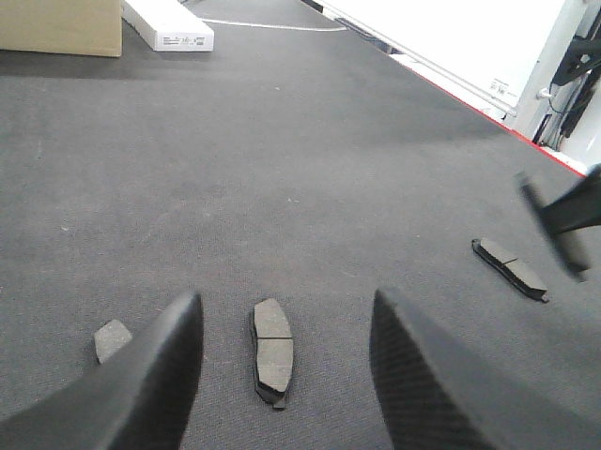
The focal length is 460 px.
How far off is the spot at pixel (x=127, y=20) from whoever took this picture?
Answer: Its depth is about 115.0 cm.
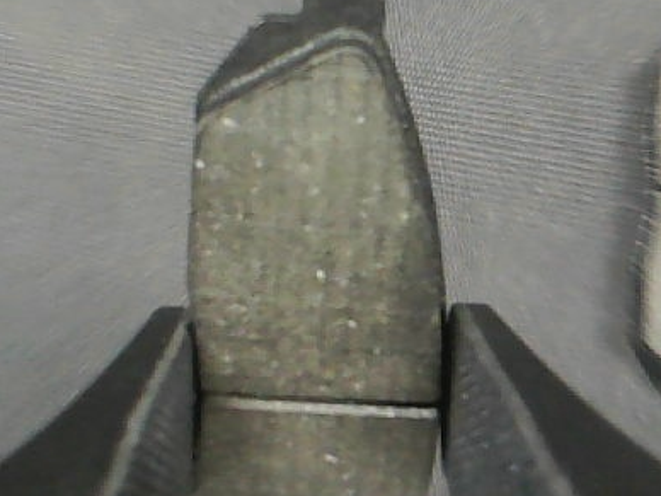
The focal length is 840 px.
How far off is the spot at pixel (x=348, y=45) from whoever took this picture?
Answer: Its depth is about 11.0 cm.
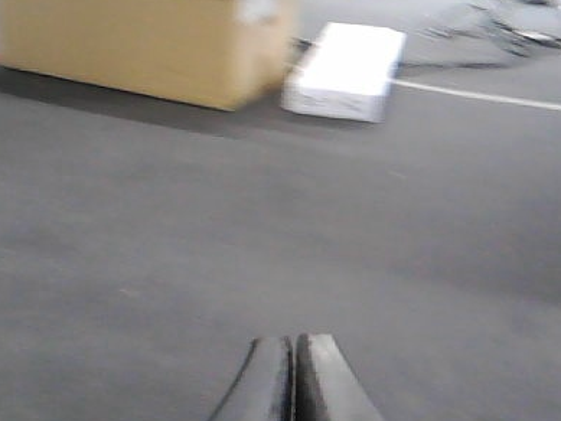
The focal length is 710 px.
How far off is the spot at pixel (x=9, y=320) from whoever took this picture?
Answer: Its depth is about 57.2 cm.
